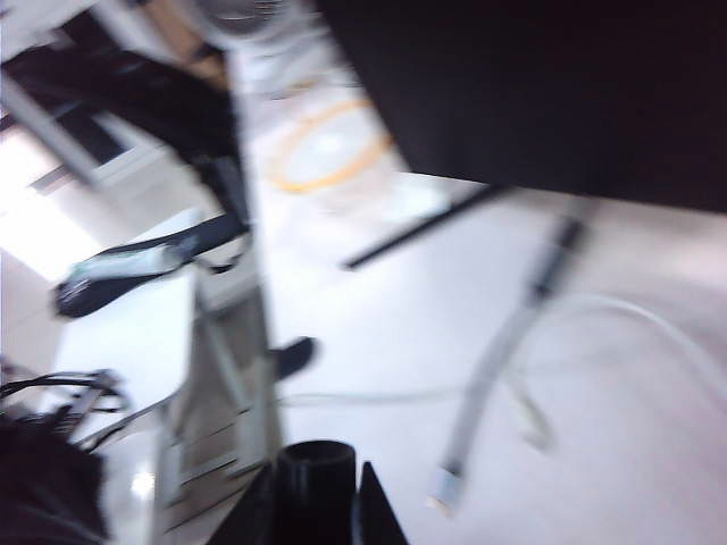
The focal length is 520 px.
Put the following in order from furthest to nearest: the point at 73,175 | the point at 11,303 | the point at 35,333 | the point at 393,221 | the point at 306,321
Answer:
the point at 73,175 → the point at 11,303 → the point at 35,333 → the point at 393,221 → the point at 306,321

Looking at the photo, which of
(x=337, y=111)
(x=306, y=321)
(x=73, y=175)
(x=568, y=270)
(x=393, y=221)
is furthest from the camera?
(x=73, y=175)

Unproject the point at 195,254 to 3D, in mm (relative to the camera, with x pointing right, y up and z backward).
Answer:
(-470, 43, -1397)

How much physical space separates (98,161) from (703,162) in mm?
3212

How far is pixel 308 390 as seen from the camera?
48.5 cm

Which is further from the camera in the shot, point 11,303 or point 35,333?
point 11,303

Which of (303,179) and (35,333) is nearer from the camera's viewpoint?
(303,179)

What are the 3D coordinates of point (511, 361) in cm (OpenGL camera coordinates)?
(11.2, -7.2, -41.0)

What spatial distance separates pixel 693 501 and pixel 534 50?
29.1cm

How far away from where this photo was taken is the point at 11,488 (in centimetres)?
29.8

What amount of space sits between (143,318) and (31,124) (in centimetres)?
210.0

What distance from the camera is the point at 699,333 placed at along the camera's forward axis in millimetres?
360

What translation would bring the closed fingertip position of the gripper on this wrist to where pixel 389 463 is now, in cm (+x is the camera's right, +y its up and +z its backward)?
(2.4, -11.3, -30.6)

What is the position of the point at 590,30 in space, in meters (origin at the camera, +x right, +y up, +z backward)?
(0.127, 0.139, -0.300)

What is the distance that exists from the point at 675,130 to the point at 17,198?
138.21 inches

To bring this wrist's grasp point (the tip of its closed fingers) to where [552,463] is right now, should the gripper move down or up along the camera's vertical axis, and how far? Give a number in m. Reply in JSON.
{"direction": "down", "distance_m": 0.093}

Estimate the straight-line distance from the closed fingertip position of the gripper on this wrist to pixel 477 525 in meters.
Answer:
0.294

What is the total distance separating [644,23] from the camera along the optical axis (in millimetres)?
278

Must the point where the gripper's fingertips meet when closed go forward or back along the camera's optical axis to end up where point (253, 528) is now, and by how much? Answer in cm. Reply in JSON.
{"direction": "back", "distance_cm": 1.8}

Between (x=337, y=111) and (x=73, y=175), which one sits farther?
(x=73, y=175)

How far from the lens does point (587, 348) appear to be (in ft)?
1.279

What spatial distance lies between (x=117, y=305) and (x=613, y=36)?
4.528 ft

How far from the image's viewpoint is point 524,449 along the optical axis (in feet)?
1.194

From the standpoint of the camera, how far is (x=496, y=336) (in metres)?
0.431

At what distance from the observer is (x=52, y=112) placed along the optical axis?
2757mm

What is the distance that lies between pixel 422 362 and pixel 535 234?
0.161 meters

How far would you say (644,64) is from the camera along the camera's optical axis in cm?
29.8
